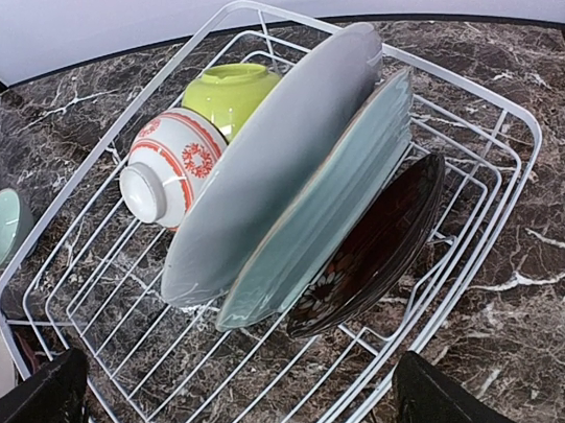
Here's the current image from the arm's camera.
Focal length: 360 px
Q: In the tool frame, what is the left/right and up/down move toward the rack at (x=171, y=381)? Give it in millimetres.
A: Move the gripper 68 millimetres to the left and 215 millimetres down.
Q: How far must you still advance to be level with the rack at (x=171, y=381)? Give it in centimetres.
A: Close to 14.4 centimetres.
